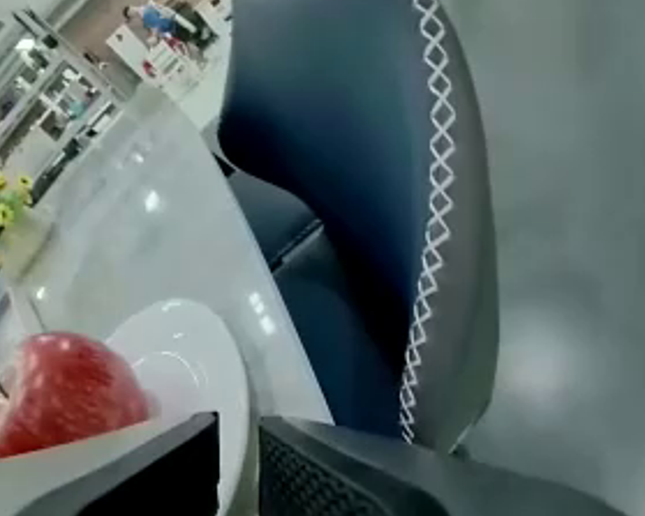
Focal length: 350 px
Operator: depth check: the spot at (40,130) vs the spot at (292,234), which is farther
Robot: The spot at (40,130).
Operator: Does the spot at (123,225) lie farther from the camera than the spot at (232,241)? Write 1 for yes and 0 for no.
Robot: 1
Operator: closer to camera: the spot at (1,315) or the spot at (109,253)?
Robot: The spot at (109,253).
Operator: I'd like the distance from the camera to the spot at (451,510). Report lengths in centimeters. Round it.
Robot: Roughly 6 cm.
